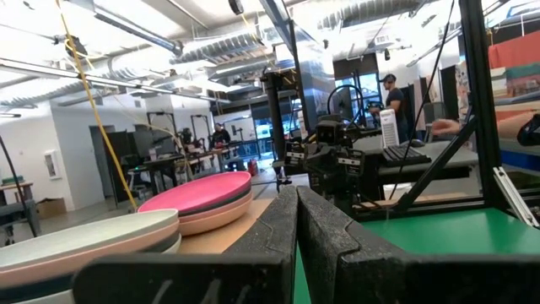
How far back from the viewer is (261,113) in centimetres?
545.9

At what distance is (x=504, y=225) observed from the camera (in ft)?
1.822

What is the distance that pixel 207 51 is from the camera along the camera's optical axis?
434.7 cm

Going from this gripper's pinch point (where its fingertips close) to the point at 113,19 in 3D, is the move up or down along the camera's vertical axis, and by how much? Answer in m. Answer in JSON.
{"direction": "up", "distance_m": 1.625}

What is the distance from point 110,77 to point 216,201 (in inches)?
198.59

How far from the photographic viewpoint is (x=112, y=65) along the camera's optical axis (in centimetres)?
432.3

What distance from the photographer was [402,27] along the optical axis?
16.597 feet

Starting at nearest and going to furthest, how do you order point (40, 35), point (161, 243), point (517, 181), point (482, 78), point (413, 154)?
point (161, 243)
point (482, 78)
point (413, 154)
point (517, 181)
point (40, 35)

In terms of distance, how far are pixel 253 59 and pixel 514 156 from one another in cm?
420.7

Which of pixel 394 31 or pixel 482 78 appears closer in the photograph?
pixel 482 78

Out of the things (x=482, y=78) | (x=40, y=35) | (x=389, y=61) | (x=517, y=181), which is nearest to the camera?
(x=482, y=78)

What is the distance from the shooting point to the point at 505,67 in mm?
2784

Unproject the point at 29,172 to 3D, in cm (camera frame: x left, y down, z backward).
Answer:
(445.7, 33.0, -495.4)

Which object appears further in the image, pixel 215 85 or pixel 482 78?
pixel 215 85

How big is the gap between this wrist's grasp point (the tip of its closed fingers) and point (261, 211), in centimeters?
36.8

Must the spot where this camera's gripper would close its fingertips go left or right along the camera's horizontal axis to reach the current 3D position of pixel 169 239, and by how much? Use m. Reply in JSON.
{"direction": "left", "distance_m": 0.117}

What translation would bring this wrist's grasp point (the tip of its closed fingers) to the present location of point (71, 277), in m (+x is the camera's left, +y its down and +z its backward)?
(0.169, 0.078, -0.105)

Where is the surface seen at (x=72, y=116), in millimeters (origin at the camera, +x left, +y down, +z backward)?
(4020, -761, -5458)

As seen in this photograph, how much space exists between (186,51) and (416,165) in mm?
4158

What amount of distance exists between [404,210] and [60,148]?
6.292m

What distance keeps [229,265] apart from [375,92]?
571.4 cm

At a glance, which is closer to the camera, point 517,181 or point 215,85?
point 517,181

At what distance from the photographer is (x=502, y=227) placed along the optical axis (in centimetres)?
54.9

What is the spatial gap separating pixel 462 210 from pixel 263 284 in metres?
0.801

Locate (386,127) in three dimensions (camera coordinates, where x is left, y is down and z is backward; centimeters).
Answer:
(-127.3, -30.9, -305.1)

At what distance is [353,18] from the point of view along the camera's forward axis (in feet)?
13.132

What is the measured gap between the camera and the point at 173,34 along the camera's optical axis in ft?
13.823
